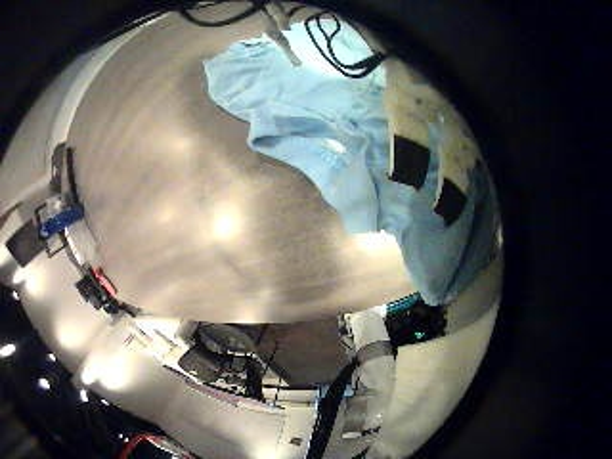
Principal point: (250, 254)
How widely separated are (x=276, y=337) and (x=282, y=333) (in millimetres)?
141

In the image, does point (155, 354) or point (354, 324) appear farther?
point (155, 354)

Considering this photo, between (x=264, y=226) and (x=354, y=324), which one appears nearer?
(x=264, y=226)

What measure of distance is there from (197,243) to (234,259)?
77 mm

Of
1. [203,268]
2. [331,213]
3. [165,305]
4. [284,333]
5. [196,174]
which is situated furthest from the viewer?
[284,333]

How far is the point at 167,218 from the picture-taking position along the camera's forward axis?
258mm

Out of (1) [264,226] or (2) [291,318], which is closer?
(1) [264,226]

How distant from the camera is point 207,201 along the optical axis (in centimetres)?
21.7

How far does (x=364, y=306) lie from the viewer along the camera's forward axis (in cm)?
23.0

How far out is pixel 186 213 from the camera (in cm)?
23.9

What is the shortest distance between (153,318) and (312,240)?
2199 mm

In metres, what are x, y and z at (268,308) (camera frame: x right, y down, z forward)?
(0.043, 0.120, 0.303)

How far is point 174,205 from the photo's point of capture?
0.238 metres

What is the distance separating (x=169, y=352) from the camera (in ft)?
5.708

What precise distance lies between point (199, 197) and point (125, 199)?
0.237 metres

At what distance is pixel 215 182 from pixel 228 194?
0.090 feet

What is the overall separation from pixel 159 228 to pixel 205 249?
0.395ft

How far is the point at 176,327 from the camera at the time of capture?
1.380 m

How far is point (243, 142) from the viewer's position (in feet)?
0.521

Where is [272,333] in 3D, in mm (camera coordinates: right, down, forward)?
(308, 1044, 1723)

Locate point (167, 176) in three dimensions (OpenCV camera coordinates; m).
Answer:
(-0.144, -0.138, 0.212)

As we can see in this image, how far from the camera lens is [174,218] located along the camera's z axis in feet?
0.830

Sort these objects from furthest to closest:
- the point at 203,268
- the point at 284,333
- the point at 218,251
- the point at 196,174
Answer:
the point at 284,333, the point at 203,268, the point at 218,251, the point at 196,174
